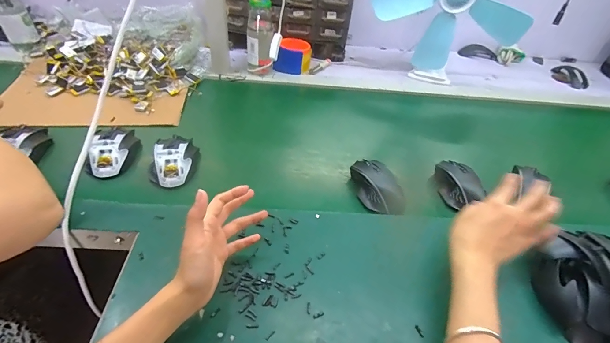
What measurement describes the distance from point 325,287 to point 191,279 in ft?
0.566

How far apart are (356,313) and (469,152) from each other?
2.128 feet

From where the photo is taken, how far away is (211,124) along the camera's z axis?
77.4 cm

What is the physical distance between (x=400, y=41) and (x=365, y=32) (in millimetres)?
110

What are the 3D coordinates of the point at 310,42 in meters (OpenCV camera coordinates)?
(0.013, -0.336, 0.845)

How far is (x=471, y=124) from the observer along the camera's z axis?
86.0cm

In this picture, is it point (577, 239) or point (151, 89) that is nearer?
point (577, 239)

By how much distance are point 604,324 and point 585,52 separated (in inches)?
40.99

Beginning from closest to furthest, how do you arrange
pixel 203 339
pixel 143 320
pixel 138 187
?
pixel 143 320 → pixel 203 339 → pixel 138 187

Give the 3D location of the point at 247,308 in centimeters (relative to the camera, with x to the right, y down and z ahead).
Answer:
(-7.0, 16.7, 39.2)

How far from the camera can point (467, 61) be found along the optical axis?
100.1 centimetres

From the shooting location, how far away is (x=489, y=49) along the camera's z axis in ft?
3.372

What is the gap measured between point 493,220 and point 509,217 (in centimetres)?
1.9

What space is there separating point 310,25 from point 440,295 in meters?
0.680

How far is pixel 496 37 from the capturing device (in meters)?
0.760

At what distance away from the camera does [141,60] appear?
2.372 feet

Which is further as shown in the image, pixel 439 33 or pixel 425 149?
pixel 425 149

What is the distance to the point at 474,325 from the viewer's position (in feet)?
1.122

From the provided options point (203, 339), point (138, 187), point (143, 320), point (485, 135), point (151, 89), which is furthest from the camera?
point (485, 135)

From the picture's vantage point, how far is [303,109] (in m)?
0.874

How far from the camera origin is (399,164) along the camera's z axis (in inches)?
36.10

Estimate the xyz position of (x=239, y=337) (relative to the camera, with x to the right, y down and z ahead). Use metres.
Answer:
(-0.074, 0.190, 0.369)

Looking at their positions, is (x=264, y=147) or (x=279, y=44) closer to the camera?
(x=279, y=44)
